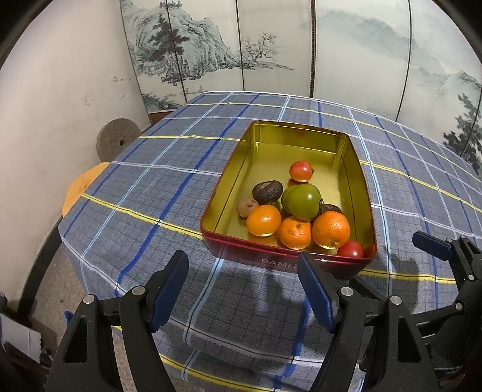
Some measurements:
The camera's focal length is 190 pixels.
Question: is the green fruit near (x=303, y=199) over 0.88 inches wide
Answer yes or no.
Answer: yes

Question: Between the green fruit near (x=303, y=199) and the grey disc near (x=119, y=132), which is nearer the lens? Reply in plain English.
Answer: The green fruit is nearer the lens.

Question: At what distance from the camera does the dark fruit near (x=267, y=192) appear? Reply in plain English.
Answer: Estimated at 8.7 inches.

